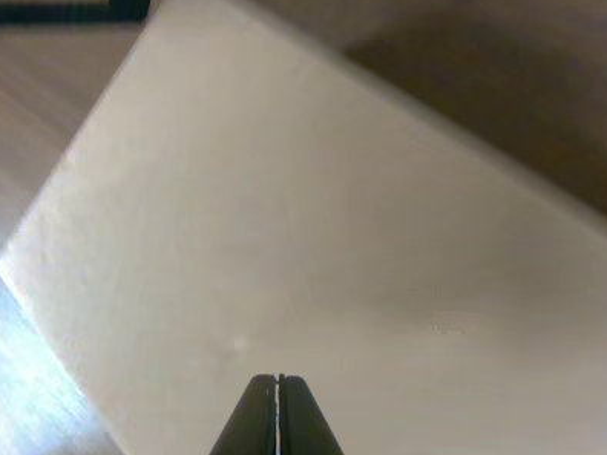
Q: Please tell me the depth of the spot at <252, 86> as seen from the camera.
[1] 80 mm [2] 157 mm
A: 2
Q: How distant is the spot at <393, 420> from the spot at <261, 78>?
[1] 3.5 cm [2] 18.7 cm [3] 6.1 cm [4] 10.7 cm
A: 4
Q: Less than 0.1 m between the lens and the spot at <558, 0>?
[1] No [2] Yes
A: 1
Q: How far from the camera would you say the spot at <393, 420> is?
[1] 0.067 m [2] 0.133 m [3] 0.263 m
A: 2
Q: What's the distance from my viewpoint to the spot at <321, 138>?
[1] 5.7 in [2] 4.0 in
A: 1
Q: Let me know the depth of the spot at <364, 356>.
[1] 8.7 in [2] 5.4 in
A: 2
